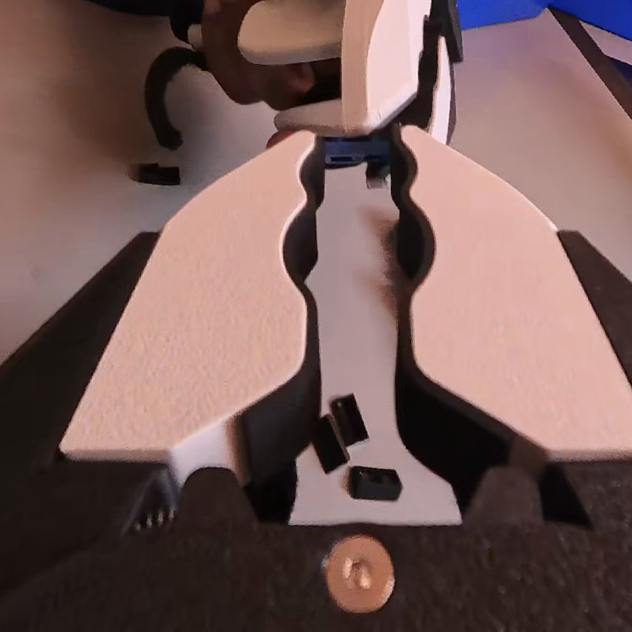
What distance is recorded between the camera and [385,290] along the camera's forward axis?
253mm

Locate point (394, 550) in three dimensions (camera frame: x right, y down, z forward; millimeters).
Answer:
(8, 19, 58)

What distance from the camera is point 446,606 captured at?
0.179 ft

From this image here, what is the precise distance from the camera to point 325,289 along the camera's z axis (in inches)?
9.48

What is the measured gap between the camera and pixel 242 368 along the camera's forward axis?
3.03 inches

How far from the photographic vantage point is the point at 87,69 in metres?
0.254

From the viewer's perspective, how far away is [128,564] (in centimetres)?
5.9

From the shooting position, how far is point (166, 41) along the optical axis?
11.28 inches

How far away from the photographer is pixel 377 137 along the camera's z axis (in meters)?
0.128

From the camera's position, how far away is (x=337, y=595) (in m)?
0.058
